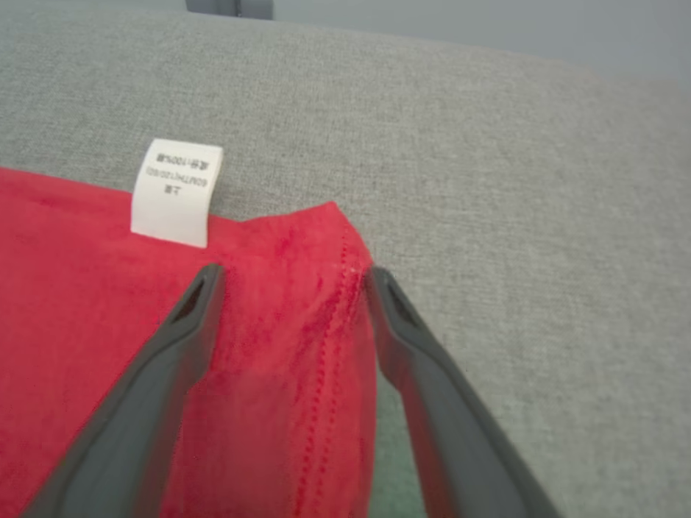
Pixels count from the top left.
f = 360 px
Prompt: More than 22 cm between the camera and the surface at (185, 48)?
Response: Nope

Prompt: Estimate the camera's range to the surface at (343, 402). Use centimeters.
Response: Approx. 9.6 cm

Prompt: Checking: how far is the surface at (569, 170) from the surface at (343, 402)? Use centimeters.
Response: Approx. 13.8 cm

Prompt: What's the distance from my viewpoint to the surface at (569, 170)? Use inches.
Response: Approx. 6.4 in

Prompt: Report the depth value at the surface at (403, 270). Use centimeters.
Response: Approx. 12.1 cm

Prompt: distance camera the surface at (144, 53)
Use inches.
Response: Approx. 6.1 in

